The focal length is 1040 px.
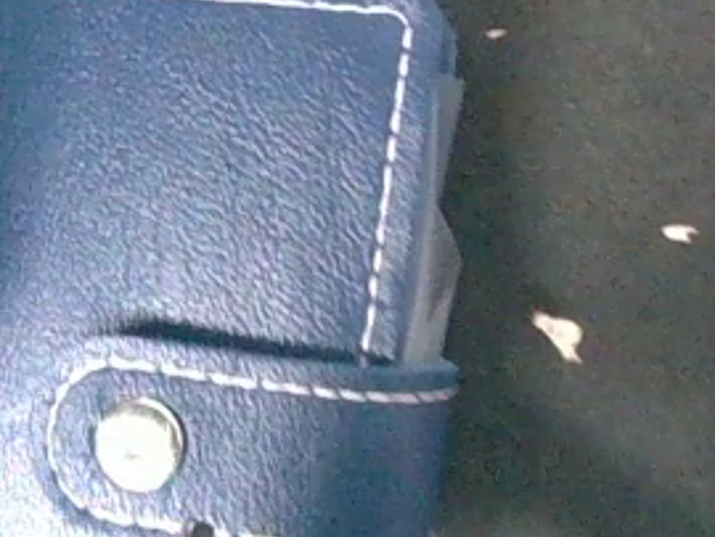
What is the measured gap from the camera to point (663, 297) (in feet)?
0.39

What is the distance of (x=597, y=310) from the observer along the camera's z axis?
0.400ft

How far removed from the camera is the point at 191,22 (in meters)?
0.11

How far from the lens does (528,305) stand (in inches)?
4.89

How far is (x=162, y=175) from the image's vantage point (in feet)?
0.37

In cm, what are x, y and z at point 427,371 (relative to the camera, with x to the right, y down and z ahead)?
(0.7, 1.1, 11.1)

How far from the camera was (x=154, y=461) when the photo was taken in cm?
11.1

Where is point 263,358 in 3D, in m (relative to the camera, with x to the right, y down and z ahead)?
(-0.010, 0.009, 0.110)

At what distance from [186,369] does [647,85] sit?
6.1cm

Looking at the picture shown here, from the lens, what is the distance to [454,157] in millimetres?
126

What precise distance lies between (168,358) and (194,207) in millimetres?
17

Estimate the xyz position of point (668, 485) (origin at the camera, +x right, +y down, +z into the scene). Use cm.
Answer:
(3.6, 2.5, 12.0)

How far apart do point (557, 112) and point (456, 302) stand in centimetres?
2.6

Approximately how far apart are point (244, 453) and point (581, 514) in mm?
41

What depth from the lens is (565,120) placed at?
12.2 cm

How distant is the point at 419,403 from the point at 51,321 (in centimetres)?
4.2

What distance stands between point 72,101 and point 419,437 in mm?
54

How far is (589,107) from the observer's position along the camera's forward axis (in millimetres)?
122
